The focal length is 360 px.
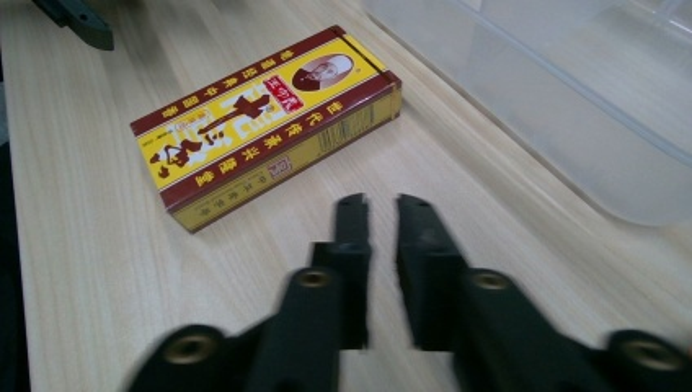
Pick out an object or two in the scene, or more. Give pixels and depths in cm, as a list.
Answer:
- box (260,123): 16.3 cm

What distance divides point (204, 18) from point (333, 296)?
259mm

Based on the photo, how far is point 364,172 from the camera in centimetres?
17.4

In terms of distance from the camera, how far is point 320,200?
0.169 m

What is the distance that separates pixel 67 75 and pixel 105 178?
102 mm

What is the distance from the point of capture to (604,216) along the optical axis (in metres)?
0.154

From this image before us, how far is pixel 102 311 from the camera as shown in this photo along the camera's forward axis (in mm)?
150

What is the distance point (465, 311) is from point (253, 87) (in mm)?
149

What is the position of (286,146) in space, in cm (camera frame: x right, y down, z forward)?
(-2.6, -2.2, 15.8)

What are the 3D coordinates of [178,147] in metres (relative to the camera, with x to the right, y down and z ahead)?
(-0.075, -0.022, 0.159)

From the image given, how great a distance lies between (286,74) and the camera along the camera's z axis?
0.178m

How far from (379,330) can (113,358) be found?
0.348ft

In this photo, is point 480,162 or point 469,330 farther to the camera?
point 480,162

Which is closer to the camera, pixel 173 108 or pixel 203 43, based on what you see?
pixel 173 108

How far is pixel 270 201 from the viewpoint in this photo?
0.170 m

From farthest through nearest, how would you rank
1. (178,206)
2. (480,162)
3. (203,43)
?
(203,43)
(480,162)
(178,206)

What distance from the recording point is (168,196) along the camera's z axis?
14.7 cm

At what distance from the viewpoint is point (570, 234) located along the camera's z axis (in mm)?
150
